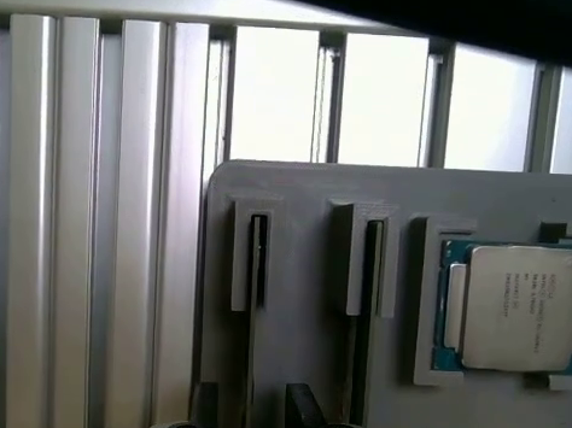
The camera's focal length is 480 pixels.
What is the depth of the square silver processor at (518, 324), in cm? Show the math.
Actual size ≈ 4.2 cm
Edges: (515, 370), (524, 246)
Size in pixels = √((524 - 515)² + (370 - 246)²) = 124 px
Distance = focal length × actual size / size in pixels = 480 × 4.2 / 124 = 16.3 cm
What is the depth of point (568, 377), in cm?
16.3
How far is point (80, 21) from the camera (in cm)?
16.8
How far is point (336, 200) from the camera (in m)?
0.169
